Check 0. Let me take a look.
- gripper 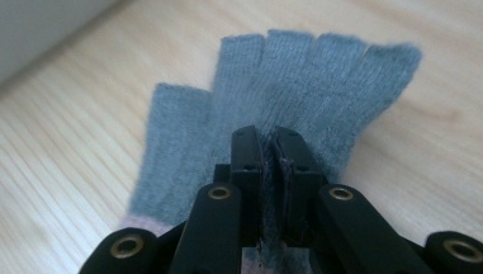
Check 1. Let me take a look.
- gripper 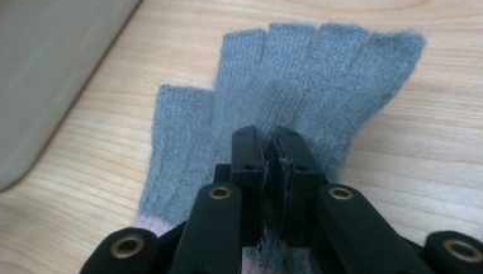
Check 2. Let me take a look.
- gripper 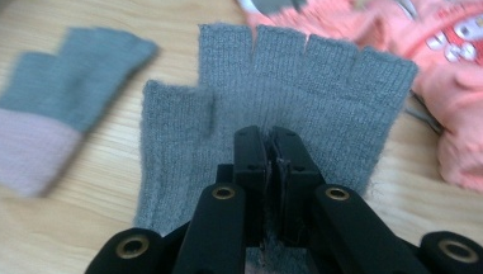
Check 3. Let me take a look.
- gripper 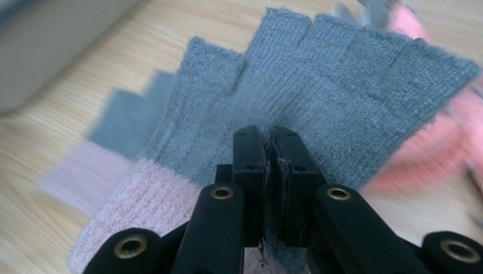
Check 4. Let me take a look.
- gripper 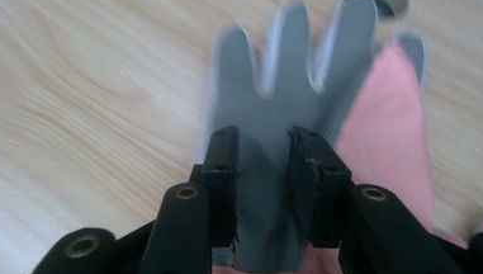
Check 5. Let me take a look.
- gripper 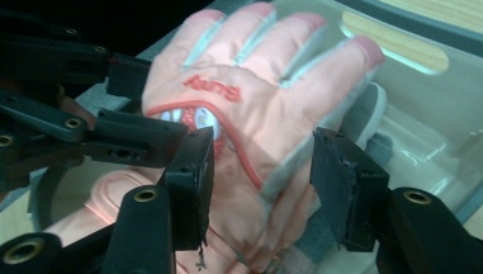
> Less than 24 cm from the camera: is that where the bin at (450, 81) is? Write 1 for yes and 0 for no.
1
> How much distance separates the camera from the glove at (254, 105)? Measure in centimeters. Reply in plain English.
Close to 13.2 cm.
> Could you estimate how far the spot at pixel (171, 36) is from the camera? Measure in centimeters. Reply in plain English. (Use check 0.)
Somewhere near 17.4 cm.
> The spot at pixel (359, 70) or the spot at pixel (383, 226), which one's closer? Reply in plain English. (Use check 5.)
The spot at pixel (383, 226).
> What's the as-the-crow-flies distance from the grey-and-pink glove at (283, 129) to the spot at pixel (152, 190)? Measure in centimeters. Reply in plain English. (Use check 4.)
It's about 7.3 cm.
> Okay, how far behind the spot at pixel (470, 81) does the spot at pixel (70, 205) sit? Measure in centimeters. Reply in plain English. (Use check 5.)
3.2 cm more distance.
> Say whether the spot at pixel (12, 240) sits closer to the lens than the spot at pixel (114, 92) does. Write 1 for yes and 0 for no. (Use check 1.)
1
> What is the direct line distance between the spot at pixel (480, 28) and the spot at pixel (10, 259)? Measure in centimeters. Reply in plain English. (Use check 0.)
They're about 27.3 cm apart.
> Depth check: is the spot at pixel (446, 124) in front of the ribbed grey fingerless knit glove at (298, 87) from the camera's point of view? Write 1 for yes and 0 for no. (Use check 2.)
0
